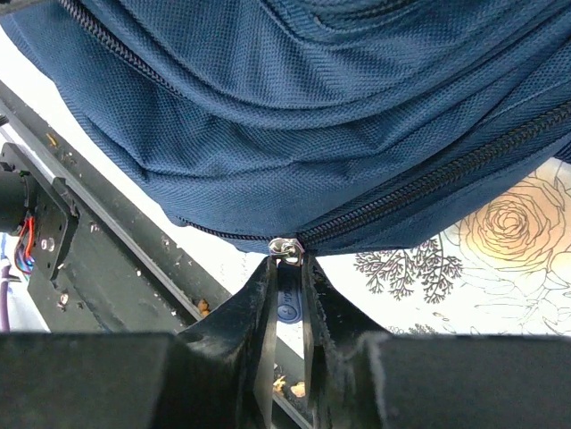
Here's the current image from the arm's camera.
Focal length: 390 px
the bag located at (x=325, y=122) lateral position vs fingertips (cm)	1.0 to the right
the bag located at (x=325, y=122) distance to camera (cm)	10.3
